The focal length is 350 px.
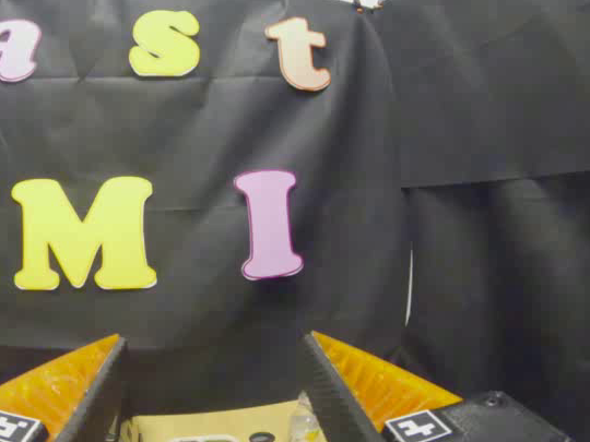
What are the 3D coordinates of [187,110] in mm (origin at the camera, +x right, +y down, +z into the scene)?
(-265, -324, 826)

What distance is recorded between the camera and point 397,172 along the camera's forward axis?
39.66 inches

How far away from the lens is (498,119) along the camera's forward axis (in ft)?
2.29

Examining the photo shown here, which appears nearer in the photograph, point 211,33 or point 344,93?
point 211,33

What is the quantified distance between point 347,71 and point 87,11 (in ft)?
2.61

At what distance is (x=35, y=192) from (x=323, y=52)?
92.8cm

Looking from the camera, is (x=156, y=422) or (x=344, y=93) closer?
(x=156, y=422)

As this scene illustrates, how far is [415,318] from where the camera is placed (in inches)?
37.78

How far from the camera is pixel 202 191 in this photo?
835 millimetres

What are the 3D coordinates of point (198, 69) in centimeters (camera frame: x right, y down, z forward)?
(-24.0, -46.4, 82.8)

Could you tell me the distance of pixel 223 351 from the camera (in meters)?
0.83

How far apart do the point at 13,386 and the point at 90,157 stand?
2.646 feet

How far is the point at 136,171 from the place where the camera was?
780mm

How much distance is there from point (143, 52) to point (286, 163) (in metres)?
0.51

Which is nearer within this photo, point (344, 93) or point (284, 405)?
point (284, 405)

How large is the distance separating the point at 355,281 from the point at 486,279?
0.37 meters

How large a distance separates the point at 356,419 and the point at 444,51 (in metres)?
1.01

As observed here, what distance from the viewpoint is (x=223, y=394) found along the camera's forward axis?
82.4 centimetres

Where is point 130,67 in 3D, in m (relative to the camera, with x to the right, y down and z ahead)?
(-0.407, -0.460, 0.754)

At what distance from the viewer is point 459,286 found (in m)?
0.83

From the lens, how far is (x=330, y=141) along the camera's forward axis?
935 millimetres
